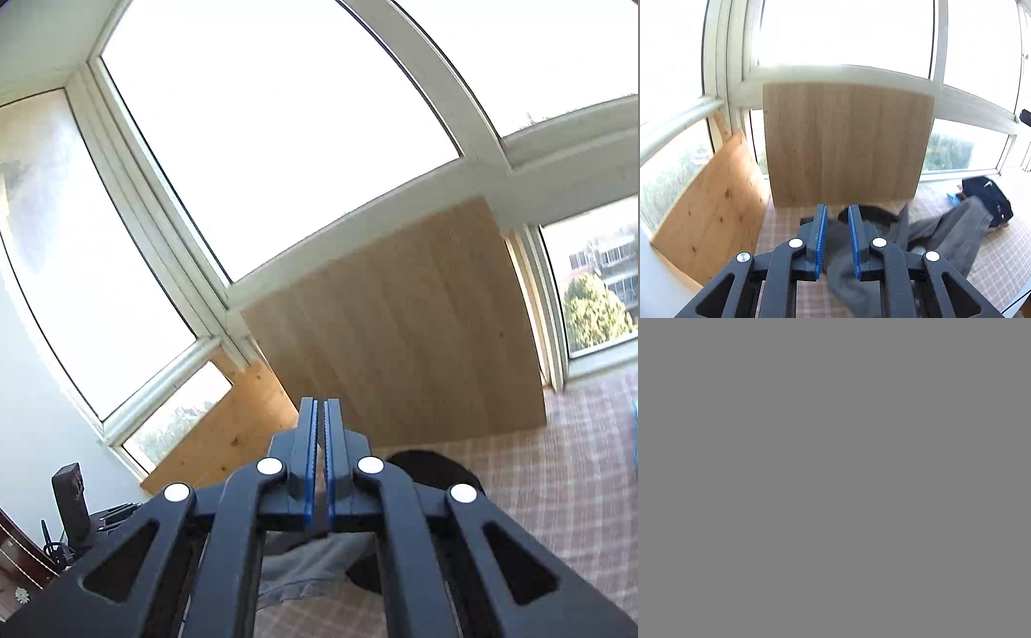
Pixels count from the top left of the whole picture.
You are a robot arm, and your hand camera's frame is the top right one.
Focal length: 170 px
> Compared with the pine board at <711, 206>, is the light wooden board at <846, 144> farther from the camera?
Yep
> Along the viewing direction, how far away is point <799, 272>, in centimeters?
6.3
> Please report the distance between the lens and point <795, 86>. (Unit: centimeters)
42.7
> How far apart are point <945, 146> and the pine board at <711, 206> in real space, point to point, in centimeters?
93.0
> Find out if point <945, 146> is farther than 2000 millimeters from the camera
Nope
